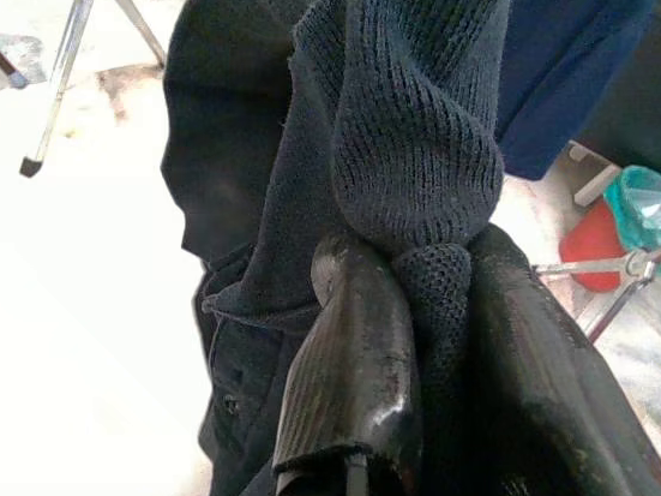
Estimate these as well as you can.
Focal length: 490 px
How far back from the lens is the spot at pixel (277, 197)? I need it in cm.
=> Approx. 12.0 cm.
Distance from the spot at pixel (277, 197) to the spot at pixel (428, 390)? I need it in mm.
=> Approx. 70 mm.
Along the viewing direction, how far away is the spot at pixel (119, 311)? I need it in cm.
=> Approx. 79.8 cm.
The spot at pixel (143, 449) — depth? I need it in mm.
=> Approx. 709 mm.
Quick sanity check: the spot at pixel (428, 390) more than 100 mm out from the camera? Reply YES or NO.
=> NO.
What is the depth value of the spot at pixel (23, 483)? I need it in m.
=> Approx. 0.642 m.
